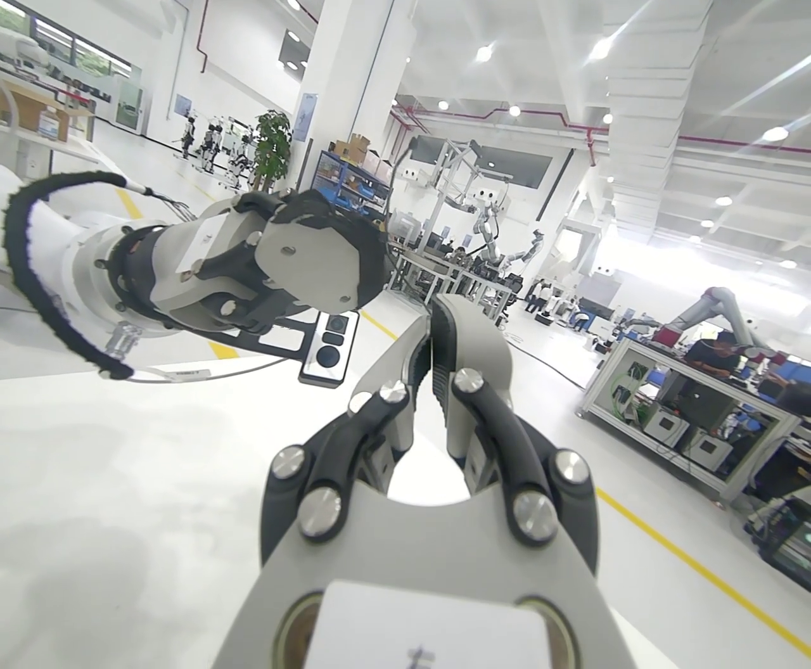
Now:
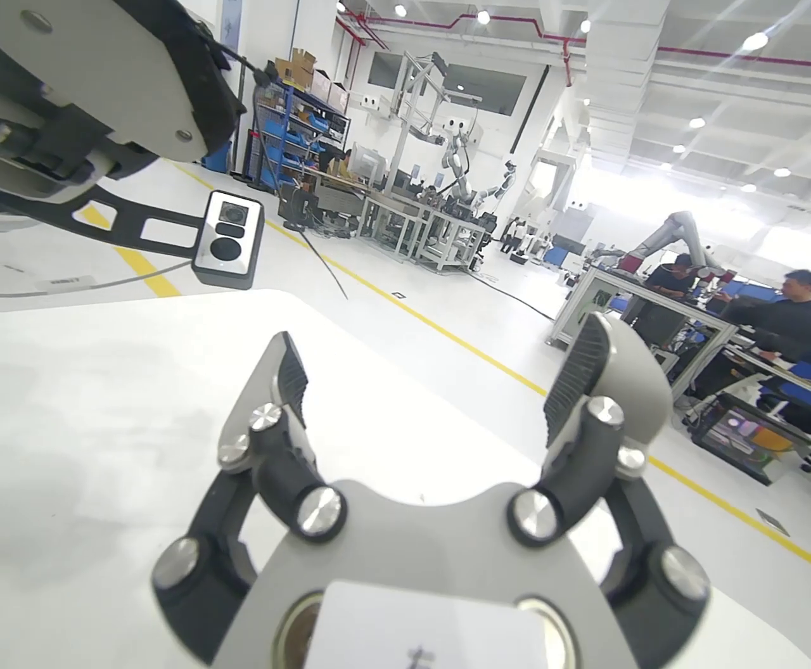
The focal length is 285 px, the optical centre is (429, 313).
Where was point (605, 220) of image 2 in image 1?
[633, 286]
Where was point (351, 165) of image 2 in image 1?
[390, 227]
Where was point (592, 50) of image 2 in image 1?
[615, 138]
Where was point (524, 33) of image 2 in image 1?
[551, 124]
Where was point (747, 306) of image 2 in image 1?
[807, 394]
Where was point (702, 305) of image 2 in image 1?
[753, 389]
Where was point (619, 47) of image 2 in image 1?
[641, 137]
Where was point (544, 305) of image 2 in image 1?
[571, 370]
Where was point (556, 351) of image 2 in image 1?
[588, 425]
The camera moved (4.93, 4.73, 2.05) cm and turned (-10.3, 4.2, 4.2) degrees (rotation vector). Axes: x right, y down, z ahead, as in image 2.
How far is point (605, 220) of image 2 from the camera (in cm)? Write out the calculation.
Match in image 1: (633, 286)
Lens distortion: small
With the camera's turn undone = (633, 286) rotated by (10.3, -4.2, -4.2) degrees = (605, 221)
Shift in y = 221 − 220 = 1 px, too small to triangulate
Depth by eye ≈ 604.6 cm
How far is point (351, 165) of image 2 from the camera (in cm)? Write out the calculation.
Match in image 1: (390, 227)
Lens distortion: small
With the camera's turn undone = (390, 227) rotated by (10.3, -4.2, -4.2) degrees = (356, 170)
Shift in x = 356 − 351 = 5 px, too small to triangulate
Depth by eye ≈ 377.1 cm
